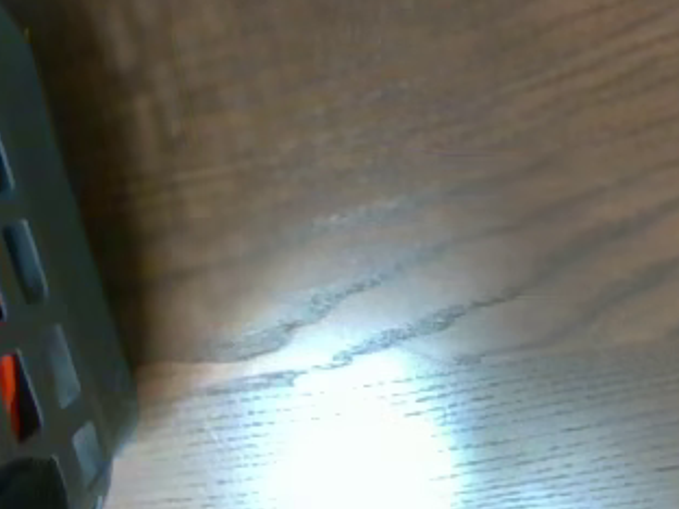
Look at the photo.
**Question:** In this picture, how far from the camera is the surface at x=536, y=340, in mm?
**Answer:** about 253mm

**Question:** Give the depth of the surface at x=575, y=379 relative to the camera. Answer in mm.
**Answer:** about 253mm

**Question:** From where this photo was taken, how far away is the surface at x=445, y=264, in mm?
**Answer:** about 255mm

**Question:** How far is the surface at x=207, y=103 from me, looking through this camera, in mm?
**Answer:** about 264mm

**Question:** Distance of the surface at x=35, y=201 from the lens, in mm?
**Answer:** about 254mm

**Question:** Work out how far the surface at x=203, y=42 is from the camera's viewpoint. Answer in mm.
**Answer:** about 258mm

